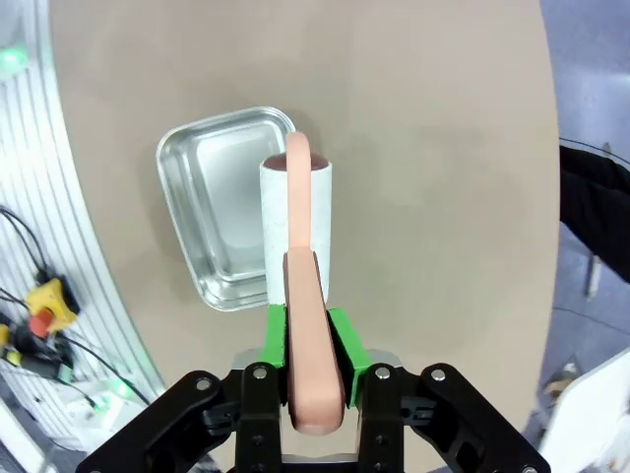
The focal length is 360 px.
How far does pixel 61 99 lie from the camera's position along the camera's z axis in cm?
30.3

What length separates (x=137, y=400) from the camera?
0.606 meters

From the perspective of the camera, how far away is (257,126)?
1.128ft

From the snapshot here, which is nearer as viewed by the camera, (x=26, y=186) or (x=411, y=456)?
(x=26, y=186)

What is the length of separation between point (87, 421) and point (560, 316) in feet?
6.917

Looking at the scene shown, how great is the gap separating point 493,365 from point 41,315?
733 mm

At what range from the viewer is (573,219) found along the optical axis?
0.855 m

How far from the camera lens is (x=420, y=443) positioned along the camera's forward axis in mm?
538

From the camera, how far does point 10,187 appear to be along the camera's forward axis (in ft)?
1.484

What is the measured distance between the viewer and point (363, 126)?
1.177ft

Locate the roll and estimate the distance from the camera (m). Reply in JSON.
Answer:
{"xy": [275, 222], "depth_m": 0.202}

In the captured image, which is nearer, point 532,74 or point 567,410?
point 532,74

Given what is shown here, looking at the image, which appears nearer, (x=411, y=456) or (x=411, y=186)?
(x=411, y=186)

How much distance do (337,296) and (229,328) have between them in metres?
0.137

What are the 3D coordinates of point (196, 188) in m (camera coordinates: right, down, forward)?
(-0.125, -0.056, 0.357)

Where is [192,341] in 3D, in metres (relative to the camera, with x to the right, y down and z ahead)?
(-0.156, 0.124, 0.419)

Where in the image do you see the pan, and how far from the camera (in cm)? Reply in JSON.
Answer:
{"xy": [212, 211], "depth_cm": 36.9}

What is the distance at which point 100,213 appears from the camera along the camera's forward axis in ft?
1.160

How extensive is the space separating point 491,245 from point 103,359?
2.279 ft
